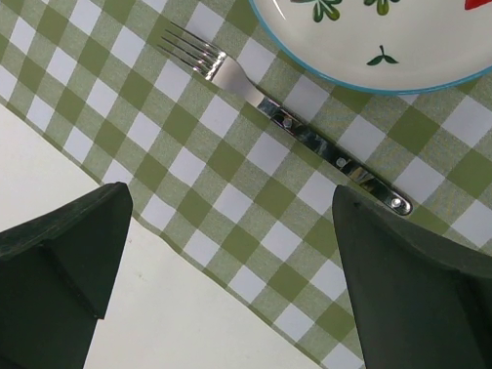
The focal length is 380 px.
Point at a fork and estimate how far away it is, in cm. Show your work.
Position in the image: (194, 52)
Opposite edges: (165, 31), (411, 203)
Size in the image = √((411 − 165)² + (203 − 31)²) = 300 px
True size ≈ 22.1 cm
Distance from the camera = focal length × true size / size in the image = 380 × 22.1 / 300 = 28.0 cm
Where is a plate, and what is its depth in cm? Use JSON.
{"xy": [394, 2], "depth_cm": 24.1}
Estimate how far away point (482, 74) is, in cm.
22.3
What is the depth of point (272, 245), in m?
0.30
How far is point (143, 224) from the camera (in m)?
0.33
